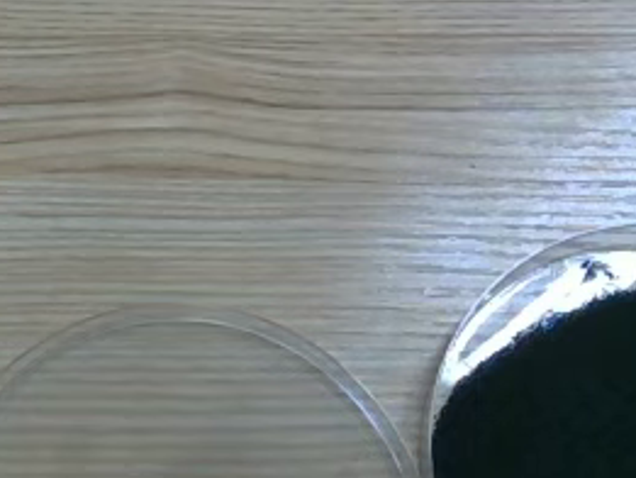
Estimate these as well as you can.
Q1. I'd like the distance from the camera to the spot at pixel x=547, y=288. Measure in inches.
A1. 8.1 in

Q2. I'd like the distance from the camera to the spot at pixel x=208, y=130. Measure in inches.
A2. 8.4 in

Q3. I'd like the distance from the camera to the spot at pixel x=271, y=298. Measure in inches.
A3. 7.9 in

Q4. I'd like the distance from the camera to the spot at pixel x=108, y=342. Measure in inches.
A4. 7.6 in

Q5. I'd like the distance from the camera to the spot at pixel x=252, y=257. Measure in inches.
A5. 8.0 in

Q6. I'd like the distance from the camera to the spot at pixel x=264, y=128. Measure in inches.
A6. 8.5 in

